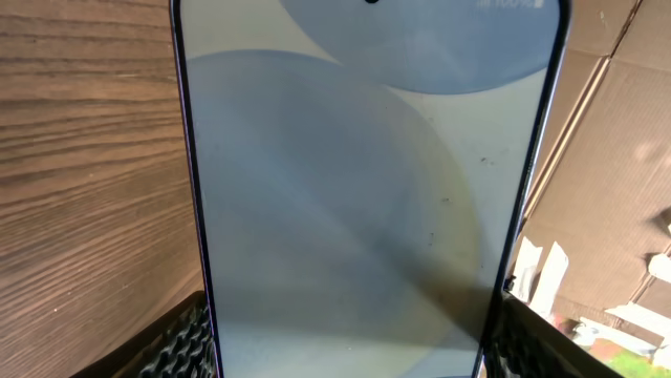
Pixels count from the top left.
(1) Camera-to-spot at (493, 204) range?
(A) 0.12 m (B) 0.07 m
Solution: B
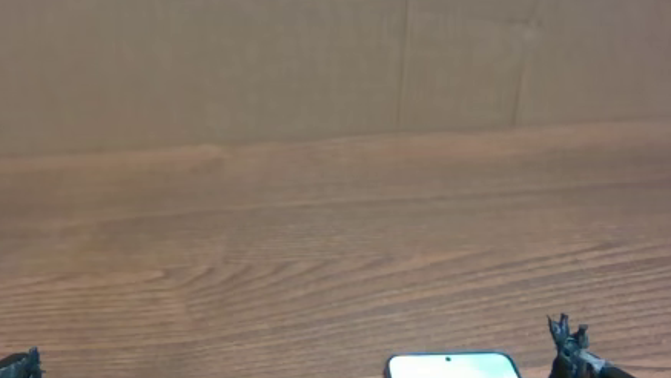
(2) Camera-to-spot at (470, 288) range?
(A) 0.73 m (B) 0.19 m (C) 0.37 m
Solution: C
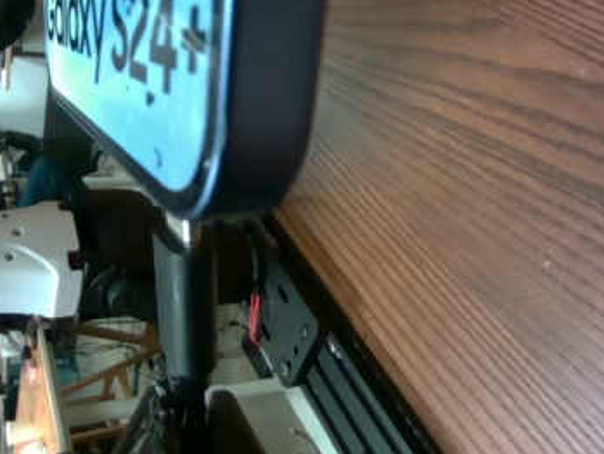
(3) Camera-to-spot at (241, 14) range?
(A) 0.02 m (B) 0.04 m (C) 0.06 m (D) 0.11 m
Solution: B
